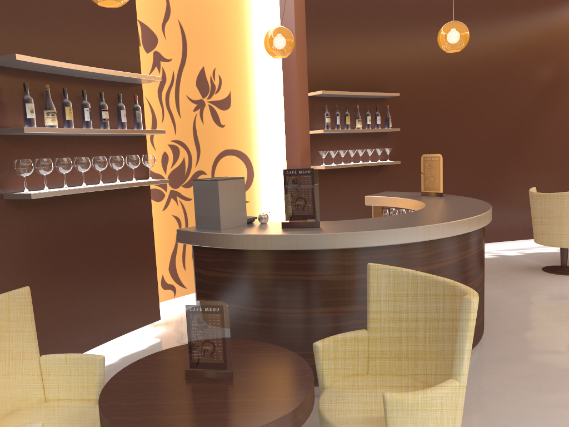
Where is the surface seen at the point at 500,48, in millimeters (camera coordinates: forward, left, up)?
(7075, -3099, 2365)

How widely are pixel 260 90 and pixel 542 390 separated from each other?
4.60 m

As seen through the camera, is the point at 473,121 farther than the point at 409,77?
Yes

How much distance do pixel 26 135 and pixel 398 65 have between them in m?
4.80

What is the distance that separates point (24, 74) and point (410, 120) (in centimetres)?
488

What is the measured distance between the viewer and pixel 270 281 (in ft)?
10.4

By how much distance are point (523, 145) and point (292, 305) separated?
5698 mm

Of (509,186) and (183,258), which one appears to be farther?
(509,186)

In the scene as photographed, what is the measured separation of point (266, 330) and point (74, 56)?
8.26 feet

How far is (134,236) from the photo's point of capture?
431 centimetres

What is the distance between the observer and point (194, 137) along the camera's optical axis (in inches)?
223

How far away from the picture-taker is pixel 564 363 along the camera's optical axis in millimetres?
3551

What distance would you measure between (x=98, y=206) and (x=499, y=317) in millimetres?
3680

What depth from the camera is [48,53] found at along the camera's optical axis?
356 cm

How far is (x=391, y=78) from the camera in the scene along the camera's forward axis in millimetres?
6546

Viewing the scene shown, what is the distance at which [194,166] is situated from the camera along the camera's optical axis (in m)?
5.69

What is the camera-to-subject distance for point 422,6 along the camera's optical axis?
21.8 feet

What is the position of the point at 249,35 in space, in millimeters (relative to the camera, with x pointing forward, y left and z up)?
(6147, 440, 2222)

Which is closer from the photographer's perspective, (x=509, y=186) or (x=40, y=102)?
(x=40, y=102)

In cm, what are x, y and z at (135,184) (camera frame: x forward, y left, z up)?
(399, 120, 23)

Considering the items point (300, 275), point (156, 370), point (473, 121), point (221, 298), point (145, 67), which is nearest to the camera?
point (156, 370)

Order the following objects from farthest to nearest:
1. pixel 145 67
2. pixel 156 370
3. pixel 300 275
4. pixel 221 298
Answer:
pixel 145 67, pixel 221 298, pixel 300 275, pixel 156 370

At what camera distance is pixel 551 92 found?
7.30 m
